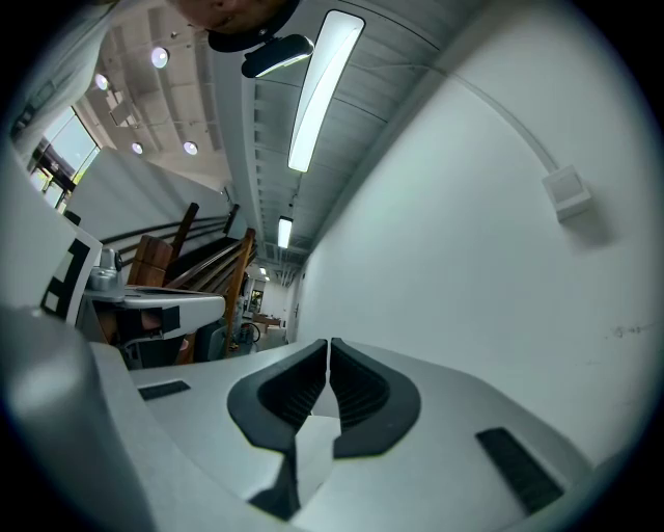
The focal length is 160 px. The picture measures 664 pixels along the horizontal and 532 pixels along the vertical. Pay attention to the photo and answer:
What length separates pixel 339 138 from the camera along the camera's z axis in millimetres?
1208

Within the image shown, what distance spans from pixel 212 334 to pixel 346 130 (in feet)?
8.761

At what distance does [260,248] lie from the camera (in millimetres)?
3581

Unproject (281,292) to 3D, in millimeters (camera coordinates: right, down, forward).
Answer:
(-1529, 879, 4552)

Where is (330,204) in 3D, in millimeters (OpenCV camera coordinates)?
(-28, -832, 2124)

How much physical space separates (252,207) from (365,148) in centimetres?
168.3

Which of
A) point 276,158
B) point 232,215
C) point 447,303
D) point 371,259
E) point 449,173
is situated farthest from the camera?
point 232,215

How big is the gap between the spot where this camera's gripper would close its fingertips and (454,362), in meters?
0.431

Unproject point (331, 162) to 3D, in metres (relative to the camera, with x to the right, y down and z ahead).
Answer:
(-0.010, -1.054, 1.476)

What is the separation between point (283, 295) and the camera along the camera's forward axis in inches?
179.06

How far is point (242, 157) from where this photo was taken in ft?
4.012

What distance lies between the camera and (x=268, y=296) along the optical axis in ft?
14.334

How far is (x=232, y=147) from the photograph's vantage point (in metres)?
1.096

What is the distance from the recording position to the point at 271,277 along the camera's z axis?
435.5 centimetres

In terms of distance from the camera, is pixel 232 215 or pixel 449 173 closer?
pixel 449 173

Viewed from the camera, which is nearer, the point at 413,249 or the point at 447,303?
the point at 447,303

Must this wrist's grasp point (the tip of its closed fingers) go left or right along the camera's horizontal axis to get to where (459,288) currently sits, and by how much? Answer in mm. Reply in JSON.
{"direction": "right", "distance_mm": 354}

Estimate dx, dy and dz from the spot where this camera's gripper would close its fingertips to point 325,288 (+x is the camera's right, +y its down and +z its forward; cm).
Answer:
(-6.9, 21.0, 152.4)

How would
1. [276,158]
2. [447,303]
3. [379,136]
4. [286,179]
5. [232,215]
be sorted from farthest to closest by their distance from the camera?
[232,215], [286,179], [276,158], [379,136], [447,303]

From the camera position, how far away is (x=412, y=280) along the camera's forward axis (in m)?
0.540

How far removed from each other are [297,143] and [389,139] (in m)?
0.671

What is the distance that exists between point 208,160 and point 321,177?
4.982 metres

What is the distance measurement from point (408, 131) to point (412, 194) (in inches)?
18.74

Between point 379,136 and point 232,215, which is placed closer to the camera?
point 379,136

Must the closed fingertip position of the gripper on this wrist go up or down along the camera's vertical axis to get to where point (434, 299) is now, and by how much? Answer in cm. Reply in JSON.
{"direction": "down", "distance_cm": 6.0}

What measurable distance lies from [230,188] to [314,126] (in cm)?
595.0

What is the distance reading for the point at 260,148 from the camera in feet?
4.434
